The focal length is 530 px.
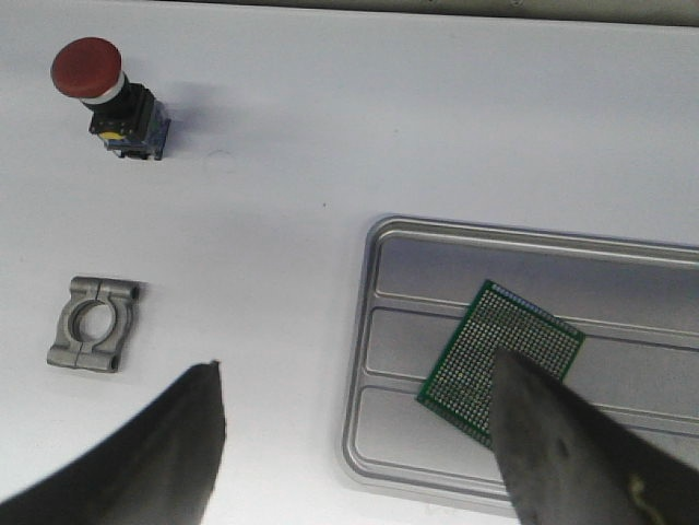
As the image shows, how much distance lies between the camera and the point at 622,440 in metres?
0.08

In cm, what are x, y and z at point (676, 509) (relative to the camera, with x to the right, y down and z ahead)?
(3.7, 3.0, 6.2)

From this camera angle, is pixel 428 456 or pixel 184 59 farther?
pixel 184 59

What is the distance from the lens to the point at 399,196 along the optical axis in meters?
0.33

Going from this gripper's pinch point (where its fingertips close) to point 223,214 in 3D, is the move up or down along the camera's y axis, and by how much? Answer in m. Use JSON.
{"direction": "up", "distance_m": 0.055}

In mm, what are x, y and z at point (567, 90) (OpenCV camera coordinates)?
(139, -104, 350)

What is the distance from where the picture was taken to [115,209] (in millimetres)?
344

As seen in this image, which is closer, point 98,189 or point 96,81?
point 96,81

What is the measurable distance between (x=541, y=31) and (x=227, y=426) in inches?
12.70

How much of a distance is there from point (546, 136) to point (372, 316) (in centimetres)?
16.0

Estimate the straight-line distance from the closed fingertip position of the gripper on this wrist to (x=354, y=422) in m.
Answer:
0.18

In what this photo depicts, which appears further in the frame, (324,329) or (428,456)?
(324,329)

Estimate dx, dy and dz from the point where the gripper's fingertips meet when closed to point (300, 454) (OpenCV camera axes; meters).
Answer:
(-0.029, 0.076, 0.167)

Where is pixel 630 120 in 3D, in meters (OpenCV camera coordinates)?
(0.174, -0.082, 0.339)

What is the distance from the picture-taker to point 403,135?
0.35 meters

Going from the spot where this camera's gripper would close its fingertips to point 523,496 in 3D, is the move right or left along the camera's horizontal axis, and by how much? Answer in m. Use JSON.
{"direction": "right", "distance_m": 0.031}

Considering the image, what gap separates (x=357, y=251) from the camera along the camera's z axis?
323mm

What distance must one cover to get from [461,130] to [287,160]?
11.4 centimetres

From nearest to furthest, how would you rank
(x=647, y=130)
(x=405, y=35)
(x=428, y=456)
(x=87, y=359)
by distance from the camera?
1. (x=428, y=456)
2. (x=87, y=359)
3. (x=647, y=130)
4. (x=405, y=35)

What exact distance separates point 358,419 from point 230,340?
3.38 inches

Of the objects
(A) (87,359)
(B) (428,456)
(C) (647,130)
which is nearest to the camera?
(B) (428,456)

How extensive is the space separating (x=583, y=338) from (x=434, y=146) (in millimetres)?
146

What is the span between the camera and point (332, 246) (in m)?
0.33

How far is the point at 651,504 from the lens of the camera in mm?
63

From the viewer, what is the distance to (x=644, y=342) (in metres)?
0.29

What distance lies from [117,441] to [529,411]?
6.8 cm

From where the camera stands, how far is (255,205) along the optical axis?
33.8cm
